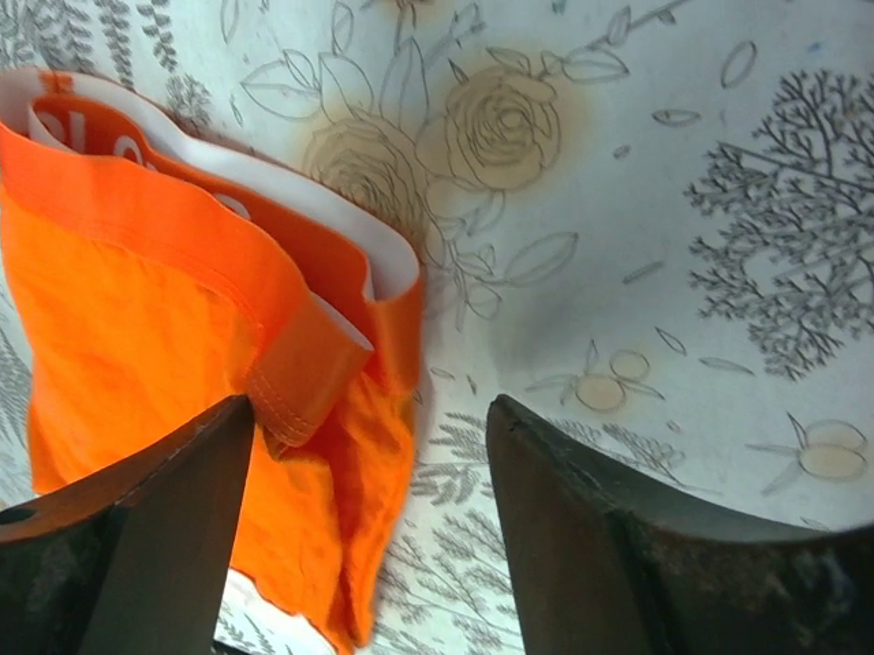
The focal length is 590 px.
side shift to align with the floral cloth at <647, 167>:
Right: 2.2 inches
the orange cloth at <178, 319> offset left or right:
Left: 2.4 inches
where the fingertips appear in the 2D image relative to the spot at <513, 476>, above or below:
Above
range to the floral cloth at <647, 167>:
4.6 inches
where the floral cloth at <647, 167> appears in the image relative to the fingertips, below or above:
Above
